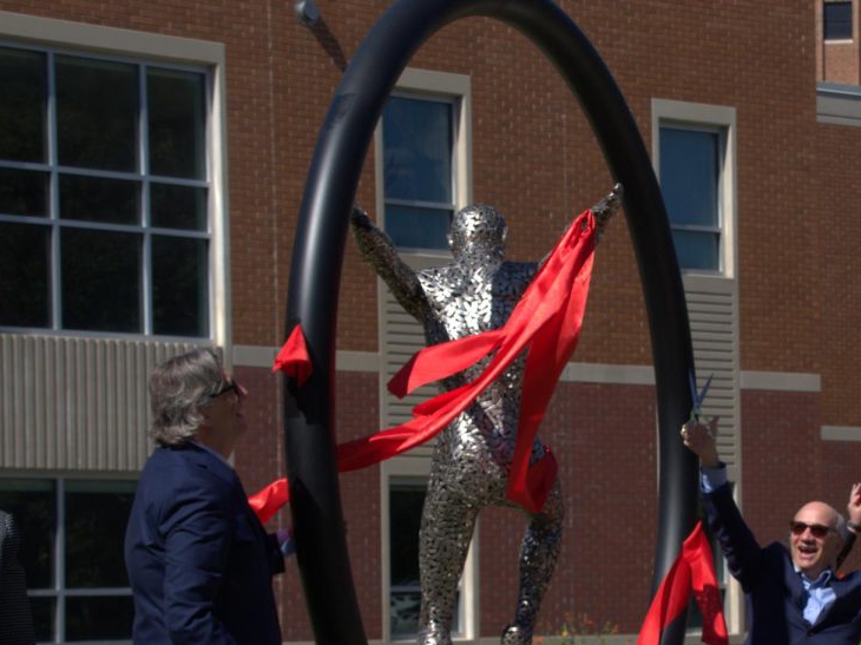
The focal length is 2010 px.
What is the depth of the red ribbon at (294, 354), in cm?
585.5
